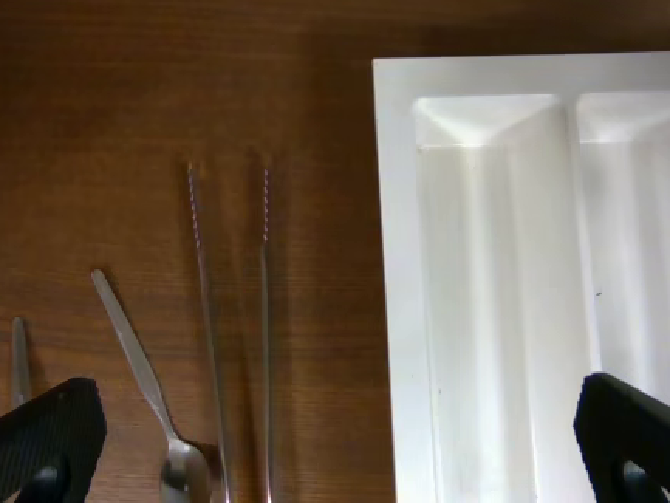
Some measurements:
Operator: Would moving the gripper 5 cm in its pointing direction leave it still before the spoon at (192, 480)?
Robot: Yes.
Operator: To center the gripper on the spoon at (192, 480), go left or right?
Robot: Left.
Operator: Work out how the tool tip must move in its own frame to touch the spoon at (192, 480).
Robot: Left 7.7 cm, then down 15.8 cm, then forward 10.2 cm.
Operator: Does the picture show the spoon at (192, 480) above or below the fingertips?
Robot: Below.
